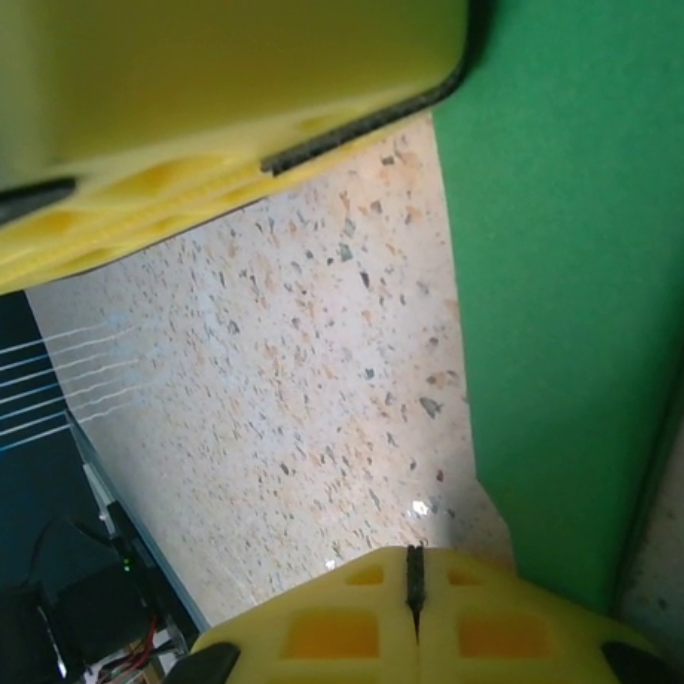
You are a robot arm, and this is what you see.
Based on the hand-eye camera, up or down to aim at the paper at column 604, row 298? -> up
Checking: how far is the paper at column 604, row 298 from my camera right now? I need it in cm. -> 5.5
